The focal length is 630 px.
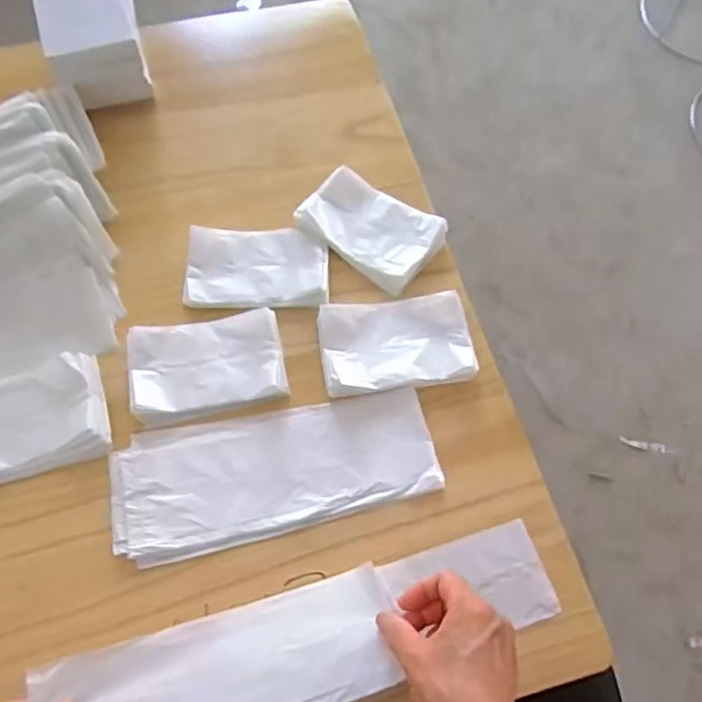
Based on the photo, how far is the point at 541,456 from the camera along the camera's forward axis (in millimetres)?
1047

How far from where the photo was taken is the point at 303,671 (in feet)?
1.45

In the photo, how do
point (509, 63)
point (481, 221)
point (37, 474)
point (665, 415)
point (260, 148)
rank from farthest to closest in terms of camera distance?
point (509, 63) > point (481, 221) > point (665, 415) > point (260, 148) > point (37, 474)

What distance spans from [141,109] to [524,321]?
2.346 ft

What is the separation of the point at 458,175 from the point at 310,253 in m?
0.74

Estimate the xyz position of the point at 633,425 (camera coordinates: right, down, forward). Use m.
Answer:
(0.471, 0.124, 1.057)

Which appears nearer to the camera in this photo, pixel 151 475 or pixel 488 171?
pixel 151 475

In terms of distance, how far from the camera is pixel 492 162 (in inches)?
49.32

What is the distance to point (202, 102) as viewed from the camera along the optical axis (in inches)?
27.07

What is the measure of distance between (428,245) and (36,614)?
1.460 feet

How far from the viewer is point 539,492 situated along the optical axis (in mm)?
505

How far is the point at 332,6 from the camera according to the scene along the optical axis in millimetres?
738

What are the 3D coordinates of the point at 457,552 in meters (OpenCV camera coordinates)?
(0.083, 0.157, 0.493)

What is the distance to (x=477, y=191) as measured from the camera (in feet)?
4.04

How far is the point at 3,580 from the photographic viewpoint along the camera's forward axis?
0.49m

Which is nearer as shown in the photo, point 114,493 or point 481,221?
point 114,493

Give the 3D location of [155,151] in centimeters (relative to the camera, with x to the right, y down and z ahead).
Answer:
(-19.9, -20.3, 64.3)

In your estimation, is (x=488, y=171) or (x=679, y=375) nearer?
(x=679, y=375)

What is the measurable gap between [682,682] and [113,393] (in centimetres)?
85.8

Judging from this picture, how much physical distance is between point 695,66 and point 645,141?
0.20 meters

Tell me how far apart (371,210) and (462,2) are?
1047 millimetres

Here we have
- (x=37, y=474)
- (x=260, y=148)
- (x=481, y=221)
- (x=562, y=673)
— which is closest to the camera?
(x=562, y=673)

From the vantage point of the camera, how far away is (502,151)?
131.0 cm
